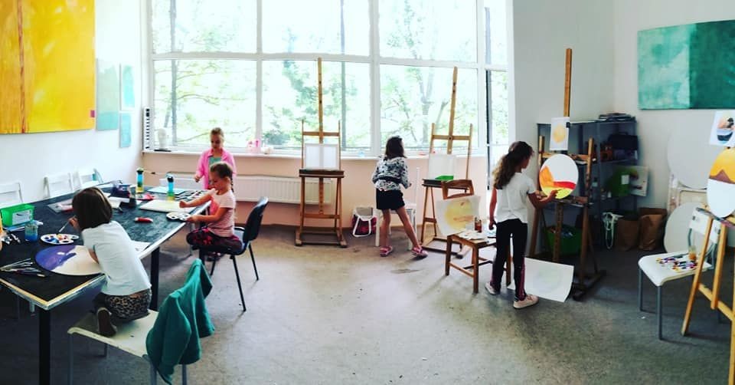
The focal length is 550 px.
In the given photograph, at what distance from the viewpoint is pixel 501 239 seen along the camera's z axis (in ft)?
13.7

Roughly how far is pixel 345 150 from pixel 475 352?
3.78 m

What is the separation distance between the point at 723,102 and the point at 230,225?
471 cm

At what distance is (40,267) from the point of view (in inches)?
103

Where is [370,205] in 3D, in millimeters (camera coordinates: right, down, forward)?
(40, 157, 6492)

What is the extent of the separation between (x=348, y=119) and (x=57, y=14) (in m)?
3.15

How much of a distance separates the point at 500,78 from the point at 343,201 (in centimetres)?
258

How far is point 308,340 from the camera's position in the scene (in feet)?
11.4

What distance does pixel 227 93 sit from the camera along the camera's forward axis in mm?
6645

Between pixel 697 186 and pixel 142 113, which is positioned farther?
pixel 142 113

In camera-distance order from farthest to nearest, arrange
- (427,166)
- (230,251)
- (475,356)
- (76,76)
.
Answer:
1. (427,166)
2. (76,76)
3. (230,251)
4. (475,356)

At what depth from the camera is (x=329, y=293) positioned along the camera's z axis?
14.3 ft

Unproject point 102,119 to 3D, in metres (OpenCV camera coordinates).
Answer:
(-2.67, -0.74, 5.60)

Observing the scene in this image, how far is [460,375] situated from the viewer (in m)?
3.04

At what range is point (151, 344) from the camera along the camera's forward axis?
2.24 m

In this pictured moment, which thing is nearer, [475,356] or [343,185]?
[475,356]

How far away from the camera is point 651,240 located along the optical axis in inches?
218

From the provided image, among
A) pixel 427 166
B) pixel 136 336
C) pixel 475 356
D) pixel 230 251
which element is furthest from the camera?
pixel 427 166

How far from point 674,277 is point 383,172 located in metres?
2.73

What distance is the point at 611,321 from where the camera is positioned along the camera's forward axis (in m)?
3.79

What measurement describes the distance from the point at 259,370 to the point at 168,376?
2.80 ft

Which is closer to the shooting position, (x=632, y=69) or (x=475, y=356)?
(x=475, y=356)

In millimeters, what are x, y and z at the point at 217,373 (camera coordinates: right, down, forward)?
(-821, 984, 3023)
